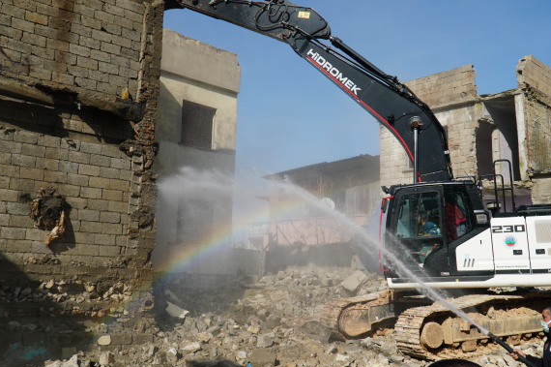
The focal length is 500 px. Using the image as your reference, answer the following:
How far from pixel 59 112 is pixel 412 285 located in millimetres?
7843

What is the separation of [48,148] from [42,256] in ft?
7.09

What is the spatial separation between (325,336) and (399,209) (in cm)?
315

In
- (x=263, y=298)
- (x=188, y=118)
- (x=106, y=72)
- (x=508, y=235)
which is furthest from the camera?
(x=188, y=118)

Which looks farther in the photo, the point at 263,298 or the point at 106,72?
the point at 263,298

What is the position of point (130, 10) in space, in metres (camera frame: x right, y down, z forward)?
(-3.42, -4.09, 11.85)

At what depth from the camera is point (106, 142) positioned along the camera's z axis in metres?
11.1

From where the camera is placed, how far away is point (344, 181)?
27.4 meters

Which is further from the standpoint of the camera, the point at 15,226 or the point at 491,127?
the point at 491,127

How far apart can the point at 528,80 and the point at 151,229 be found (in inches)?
555

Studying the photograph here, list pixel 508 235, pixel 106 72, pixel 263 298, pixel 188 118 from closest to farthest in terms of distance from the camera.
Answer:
pixel 508 235 → pixel 106 72 → pixel 263 298 → pixel 188 118

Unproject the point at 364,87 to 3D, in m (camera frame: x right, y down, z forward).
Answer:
(1.89, -2.02, 10.55)

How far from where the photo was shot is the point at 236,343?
34.0ft

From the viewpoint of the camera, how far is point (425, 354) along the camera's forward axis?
8015 mm

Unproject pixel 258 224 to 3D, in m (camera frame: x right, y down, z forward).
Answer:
(-0.93, 2.24, 28.13)

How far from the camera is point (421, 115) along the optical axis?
386 inches

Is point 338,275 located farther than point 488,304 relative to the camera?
Yes

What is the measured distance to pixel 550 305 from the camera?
185 inches

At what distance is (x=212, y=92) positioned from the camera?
20.5m

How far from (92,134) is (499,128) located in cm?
1492

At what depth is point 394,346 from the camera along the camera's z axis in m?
9.33

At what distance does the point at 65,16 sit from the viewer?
10856 mm

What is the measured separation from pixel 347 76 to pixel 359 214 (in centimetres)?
1610
